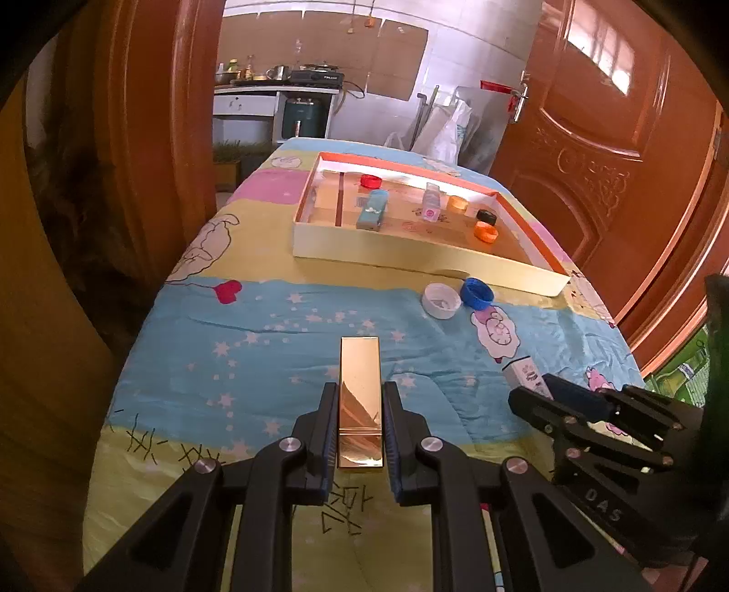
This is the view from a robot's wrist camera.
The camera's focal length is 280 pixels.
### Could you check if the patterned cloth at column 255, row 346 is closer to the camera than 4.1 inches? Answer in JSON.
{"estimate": false}

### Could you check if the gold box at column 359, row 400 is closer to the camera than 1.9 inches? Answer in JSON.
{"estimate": false}

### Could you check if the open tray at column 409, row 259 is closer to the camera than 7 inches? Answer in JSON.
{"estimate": false}

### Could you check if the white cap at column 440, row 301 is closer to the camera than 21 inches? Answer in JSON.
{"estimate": true}

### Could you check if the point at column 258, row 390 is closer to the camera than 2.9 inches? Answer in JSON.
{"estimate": false}

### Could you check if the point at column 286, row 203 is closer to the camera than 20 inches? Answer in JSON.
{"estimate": true}

